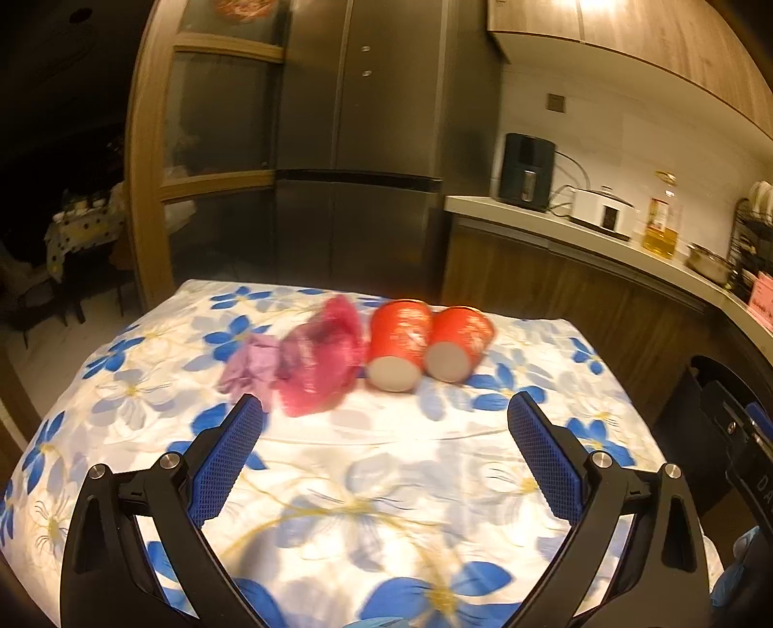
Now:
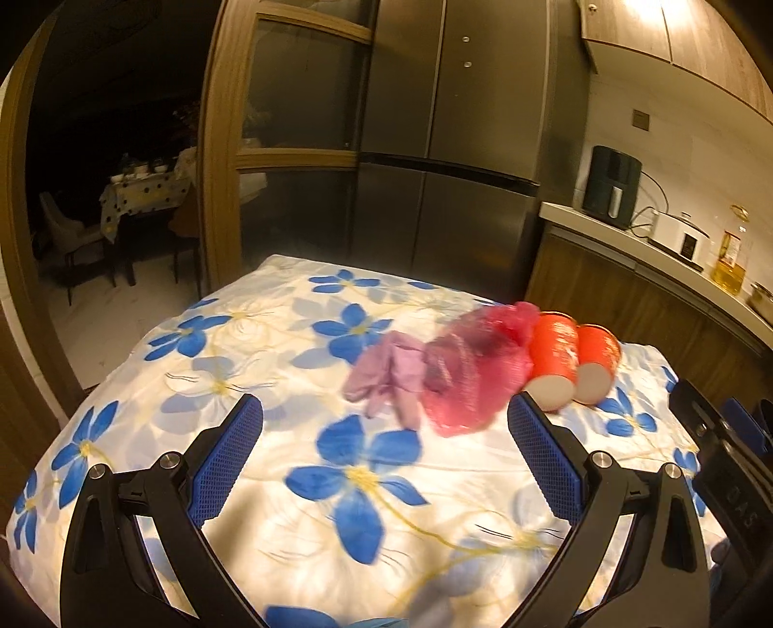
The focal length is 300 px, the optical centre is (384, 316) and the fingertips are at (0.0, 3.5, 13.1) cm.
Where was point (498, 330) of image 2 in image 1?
[329, 321]
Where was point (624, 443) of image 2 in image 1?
[494, 417]
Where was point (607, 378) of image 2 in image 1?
[462, 355]
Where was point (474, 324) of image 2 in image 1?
[313, 319]
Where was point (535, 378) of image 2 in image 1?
[372, 361]
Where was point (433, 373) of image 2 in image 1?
[281, 364]
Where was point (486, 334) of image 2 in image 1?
[320, 326]
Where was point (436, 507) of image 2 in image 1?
[274, 472]
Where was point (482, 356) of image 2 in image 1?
[319, 345]
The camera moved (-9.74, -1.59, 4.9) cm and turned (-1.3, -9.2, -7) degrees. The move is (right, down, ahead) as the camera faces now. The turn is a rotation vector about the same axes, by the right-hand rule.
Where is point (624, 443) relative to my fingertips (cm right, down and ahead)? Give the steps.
Same point in image 1: (494, 417)
Lens distortion: too large to triangulate
Estimated depth ≈ 20.0 cm
Right of the camera ≈ 23.4 cm
Down from the camera ≈ 12.4 cm
From the fingertips = (right, down, depth) - fingertips = (23.4, 12.4, 20.0) - (0.0, 3.5, 13.1) = (23.4, 8.9, 6.9) cm
Would closing now pinch that exact spot? no
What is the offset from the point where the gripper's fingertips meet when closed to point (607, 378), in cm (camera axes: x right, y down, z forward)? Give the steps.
Same point in image 1: (462, 355)
Lens distortion: too large to triangulate
Estimated depth ≈ 22.7 cm
Right of the camera ≈ 21.7 cm
Down from the camera ≈ 6.1 cm
From the fingertips = (right, down, depth) - fingertips = (21.7, 6.1, 22.7) - (0.0, 3.5, 13.1) = (21.7, 2.6, 9.6) cm
Would closing now pinch that exact spot? no
